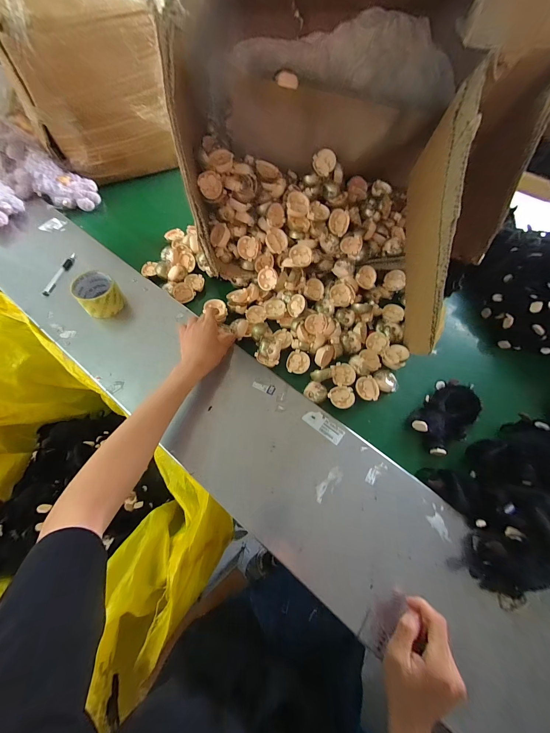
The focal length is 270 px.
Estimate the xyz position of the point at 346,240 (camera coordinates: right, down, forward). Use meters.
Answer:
(0.156, -0.275, 0.597)

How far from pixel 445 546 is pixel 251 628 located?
32.4cm

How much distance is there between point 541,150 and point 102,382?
262.8cm

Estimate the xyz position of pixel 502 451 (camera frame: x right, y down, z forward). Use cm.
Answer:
(38.2, 14.4, 46.2)

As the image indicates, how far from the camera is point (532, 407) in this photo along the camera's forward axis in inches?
22.51

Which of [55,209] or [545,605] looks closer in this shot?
[545,605]

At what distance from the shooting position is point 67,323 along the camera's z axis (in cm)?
59.5

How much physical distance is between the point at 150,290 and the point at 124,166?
1.696 ft

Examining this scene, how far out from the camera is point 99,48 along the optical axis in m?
0.637

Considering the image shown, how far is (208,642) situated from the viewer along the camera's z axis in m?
0.411

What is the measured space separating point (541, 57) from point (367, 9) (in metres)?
0.349

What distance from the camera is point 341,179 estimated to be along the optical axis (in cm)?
61.6

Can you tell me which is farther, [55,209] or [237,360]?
[55,209]

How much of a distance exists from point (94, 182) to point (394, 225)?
867mm

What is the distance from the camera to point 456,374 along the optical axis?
0.587 metres

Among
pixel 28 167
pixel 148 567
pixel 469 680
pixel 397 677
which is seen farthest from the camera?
pixel 28 167

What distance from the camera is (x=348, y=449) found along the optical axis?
490 millimetres

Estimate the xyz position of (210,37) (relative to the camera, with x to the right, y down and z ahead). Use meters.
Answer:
(-0.126, -0.646, 0.539)

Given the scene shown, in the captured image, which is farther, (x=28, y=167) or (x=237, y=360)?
(x=28, y=167)

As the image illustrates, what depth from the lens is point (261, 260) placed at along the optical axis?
611 mm

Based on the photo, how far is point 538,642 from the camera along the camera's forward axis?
0.367 metres

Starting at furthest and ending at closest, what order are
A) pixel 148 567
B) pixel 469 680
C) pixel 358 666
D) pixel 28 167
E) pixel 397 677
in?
pixel 28 167 > pixel 148 567 > pixel 358 666 > pixel 469 680 > pixel 397 677

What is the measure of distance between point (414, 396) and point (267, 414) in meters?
0.309
